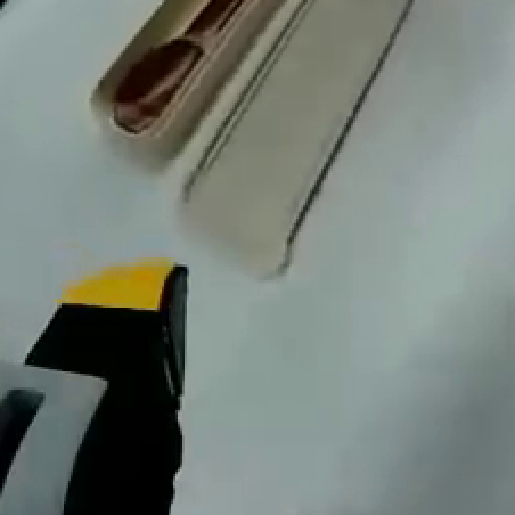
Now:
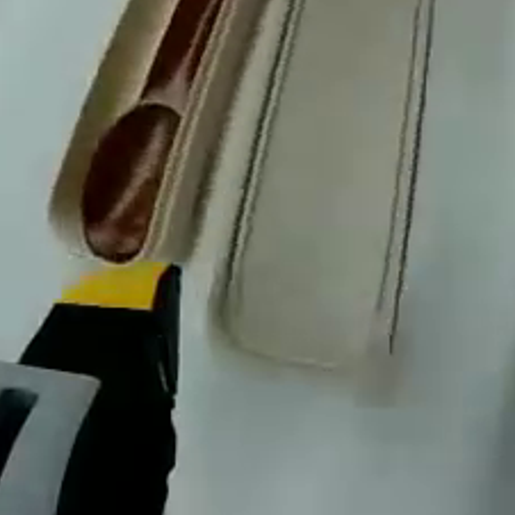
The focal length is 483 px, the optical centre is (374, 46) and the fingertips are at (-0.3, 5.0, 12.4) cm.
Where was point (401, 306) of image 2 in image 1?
[308, 221]
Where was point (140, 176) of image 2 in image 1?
[167, 83]
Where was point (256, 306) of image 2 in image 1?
[212, 199]
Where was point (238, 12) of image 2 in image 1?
out of view
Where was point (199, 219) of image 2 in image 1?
[195, 125]
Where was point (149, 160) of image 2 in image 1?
[175, 75]
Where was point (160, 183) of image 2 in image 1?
[177, 91]
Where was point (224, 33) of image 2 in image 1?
[251, 6]
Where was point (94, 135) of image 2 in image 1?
[139, 53]
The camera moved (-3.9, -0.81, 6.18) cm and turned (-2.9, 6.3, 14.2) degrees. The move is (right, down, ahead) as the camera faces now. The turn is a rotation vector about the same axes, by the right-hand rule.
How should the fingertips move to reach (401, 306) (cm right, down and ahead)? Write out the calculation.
In image 1: (308, 221)
Lens distortion: significant, but it mostly cancels in the depth
With the camera's turn undone = (308, 221) rotated by (2.9, -6.3, -14.2) degrees = (297, 214)
Shift in x = 297 - 401 = -104 px
Pixels from centre = 297 - 374 = -77 px
Depth = (focal length × move right - pixels from centre × move ahead) / shift = (483 × (-3.9) - (-77) × 6.18) / (-104) = (-1883.7 - (-475.86)) / (-104) = -1407.84 / (-104) = 13.5 cm
Right of the camera ≈ 0.8 cm
Down from the camera ≈ 8.1 cm
From the fingertips = (right, down, depth) - fingertips = (0.8, 8.1, 13.5) - (-0.3, 5.0, 12.4) = (1.1, 3.1, 1.1) cm
Between the fingers? no
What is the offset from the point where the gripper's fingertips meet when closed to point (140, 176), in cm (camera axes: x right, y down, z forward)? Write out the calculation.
In image 1: (167, 83)
Lens distortion: too large to triangulate
Depth by eye ≈ 14.6 cm
Right of the camera ≈ -8.0 cm
Down from the camera ≈ 4.4 cm
From the fingertips = (right, down, depth) - fingertips = (-8.0, 4.4, 14.6) - (-0.3, 5.0, 12.4) = (-7.7, -0.6, 2.2) cm
Between the fingers? no
